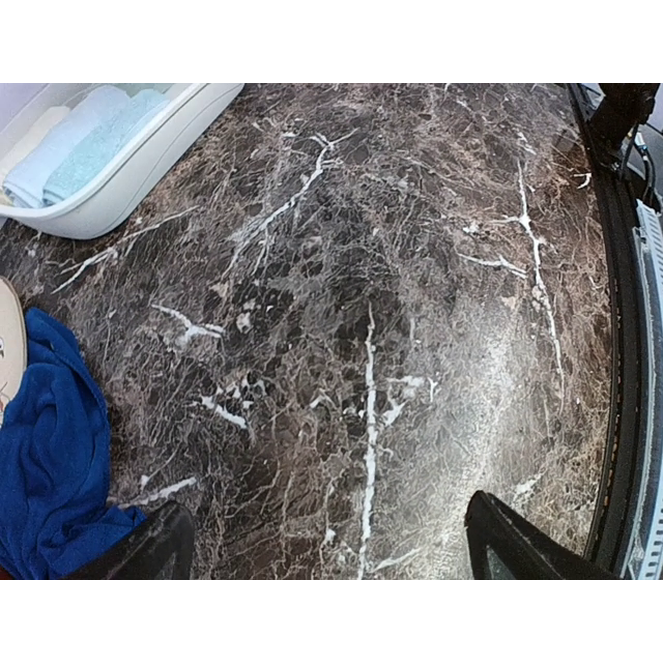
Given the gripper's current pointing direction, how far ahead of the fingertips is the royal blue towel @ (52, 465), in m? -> 0.084
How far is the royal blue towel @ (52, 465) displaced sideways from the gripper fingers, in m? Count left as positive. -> +0.214
